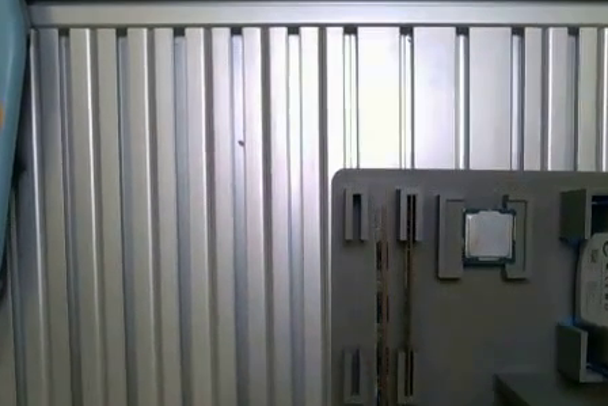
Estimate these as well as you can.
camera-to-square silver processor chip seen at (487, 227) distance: 36 centimetres.
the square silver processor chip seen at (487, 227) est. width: 3 centimetres.
